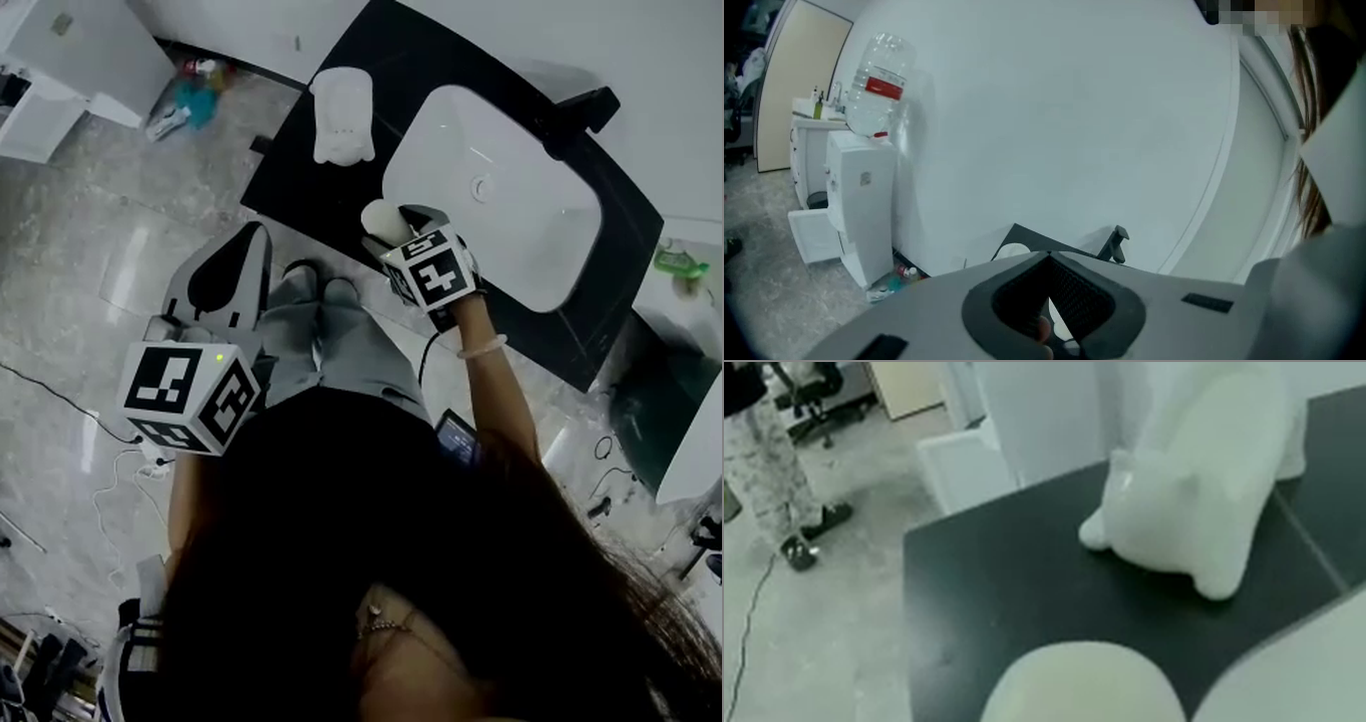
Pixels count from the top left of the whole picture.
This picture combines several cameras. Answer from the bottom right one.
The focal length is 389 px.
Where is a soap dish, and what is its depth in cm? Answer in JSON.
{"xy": [1201, 495], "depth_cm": 17.2}
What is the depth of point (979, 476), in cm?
129.7
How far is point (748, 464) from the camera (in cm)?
122.8
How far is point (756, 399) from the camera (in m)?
1.150
